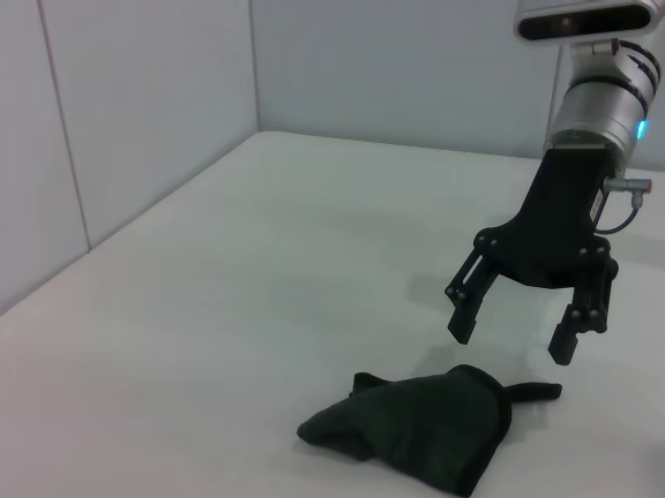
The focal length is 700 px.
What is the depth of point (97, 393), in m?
0.493
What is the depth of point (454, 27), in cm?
84.4
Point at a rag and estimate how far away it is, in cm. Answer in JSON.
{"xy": [417, 427], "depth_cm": 44.0}
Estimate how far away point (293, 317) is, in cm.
58.1
